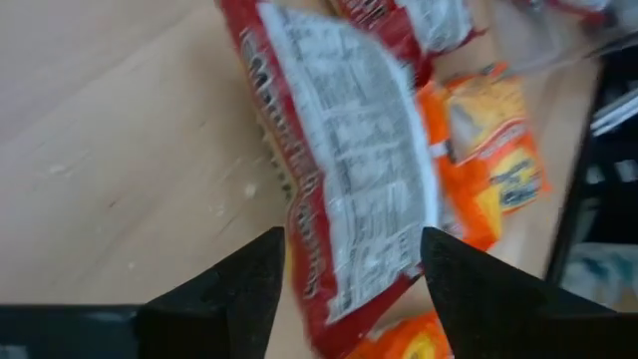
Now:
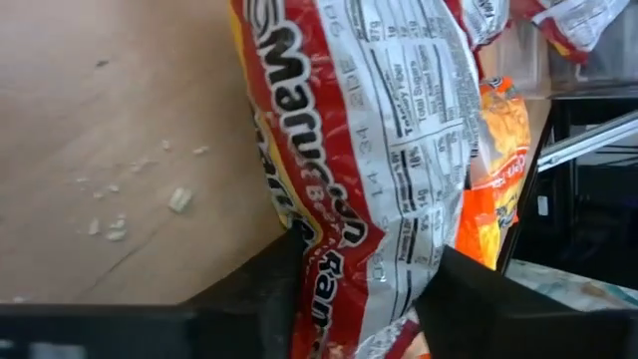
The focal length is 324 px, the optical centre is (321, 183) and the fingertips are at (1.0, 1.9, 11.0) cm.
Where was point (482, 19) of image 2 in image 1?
[427, 31]
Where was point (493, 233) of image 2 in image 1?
[491, 199]
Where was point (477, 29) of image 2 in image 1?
[424, 39]
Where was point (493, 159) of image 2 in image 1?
[475, 133]
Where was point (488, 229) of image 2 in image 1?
[484, 196]
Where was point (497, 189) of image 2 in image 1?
[487, 160]
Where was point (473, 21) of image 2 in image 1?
[421, 33]
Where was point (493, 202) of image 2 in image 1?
[485, 172]
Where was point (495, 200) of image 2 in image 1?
[488, 170]
